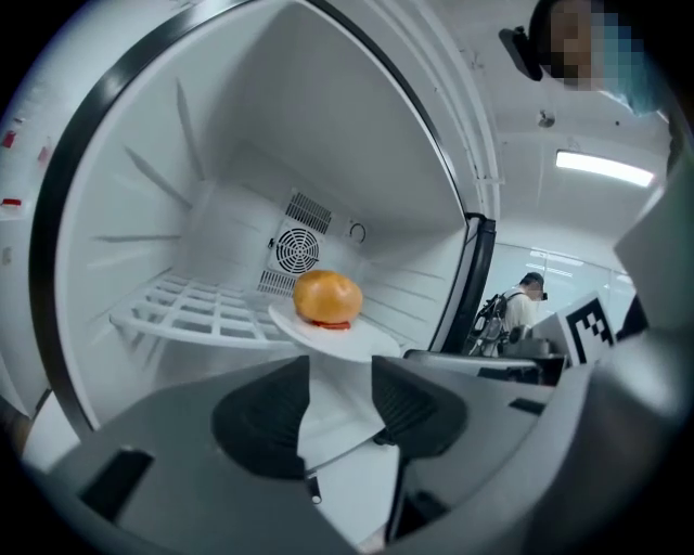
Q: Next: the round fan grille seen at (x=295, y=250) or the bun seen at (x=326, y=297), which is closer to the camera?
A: The bun sits closer.
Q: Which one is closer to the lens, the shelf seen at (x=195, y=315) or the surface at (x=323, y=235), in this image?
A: Pretty sure it's the shelf seen at (x=195, y=315).
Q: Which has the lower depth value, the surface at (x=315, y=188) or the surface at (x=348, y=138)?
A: The nearer one is the surface at (x=348, y=138).
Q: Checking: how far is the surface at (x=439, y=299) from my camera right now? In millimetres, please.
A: Approximately 254 mm.
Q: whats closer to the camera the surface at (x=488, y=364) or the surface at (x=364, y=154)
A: The closer one is the surface at (x=488, y=364).
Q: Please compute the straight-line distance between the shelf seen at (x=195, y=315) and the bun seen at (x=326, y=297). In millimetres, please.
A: Estimated: 113 mm.
